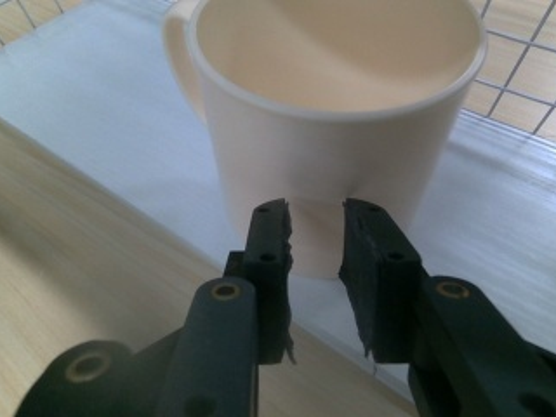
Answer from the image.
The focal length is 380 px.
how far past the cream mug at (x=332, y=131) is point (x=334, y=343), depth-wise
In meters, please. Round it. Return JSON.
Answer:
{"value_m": 0.07}
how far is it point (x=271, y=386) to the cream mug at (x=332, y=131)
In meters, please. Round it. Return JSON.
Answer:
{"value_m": 0.11}
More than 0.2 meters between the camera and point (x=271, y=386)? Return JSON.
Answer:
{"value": false}
